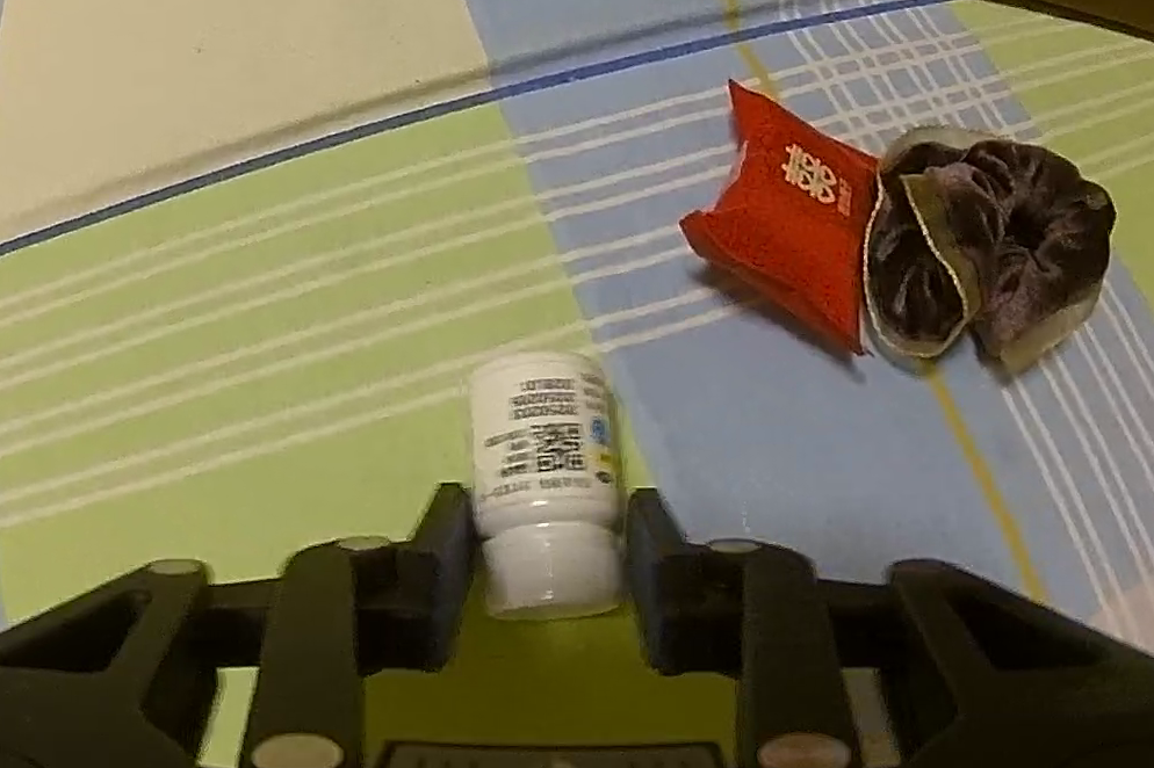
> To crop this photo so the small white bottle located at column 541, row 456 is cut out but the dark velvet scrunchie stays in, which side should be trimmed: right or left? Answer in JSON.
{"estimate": "left"}
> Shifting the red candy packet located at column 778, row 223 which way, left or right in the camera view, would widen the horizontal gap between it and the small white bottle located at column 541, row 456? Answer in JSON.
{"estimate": "right"}
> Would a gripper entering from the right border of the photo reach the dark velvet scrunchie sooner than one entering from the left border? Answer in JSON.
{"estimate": "yes"}
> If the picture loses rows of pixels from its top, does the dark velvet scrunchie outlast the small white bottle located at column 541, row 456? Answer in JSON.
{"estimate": "no"}
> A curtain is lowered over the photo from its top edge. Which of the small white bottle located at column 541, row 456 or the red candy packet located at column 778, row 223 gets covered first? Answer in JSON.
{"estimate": "the red candy packet"}
